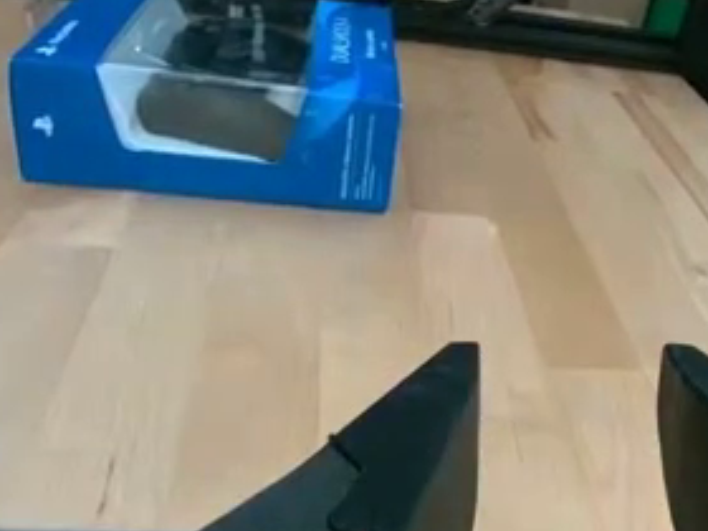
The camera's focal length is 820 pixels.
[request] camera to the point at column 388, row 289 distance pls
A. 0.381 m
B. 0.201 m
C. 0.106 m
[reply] A
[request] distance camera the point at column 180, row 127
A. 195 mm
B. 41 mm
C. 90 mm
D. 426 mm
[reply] D
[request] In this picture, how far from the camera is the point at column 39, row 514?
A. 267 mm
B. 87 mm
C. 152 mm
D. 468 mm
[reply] A
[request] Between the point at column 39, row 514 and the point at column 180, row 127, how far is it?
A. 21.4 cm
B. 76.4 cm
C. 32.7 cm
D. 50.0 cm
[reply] A
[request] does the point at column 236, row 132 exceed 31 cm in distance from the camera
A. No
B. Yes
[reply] B
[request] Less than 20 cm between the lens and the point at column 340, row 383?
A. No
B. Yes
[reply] A
